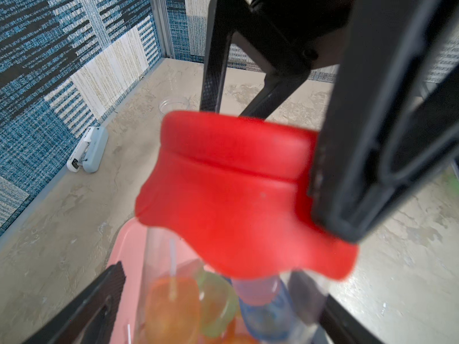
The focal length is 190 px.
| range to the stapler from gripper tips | 387 mm |
